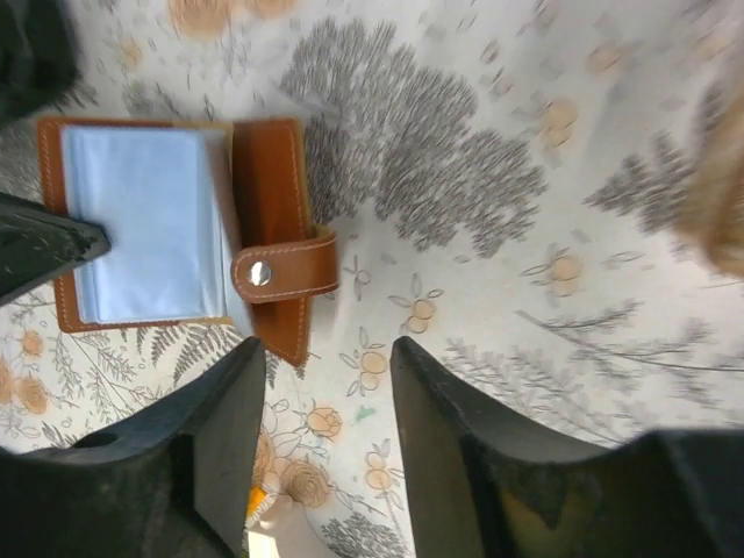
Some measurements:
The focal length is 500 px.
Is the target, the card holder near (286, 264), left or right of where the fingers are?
left
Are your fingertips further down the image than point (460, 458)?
no
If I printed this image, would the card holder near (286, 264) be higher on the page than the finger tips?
yes
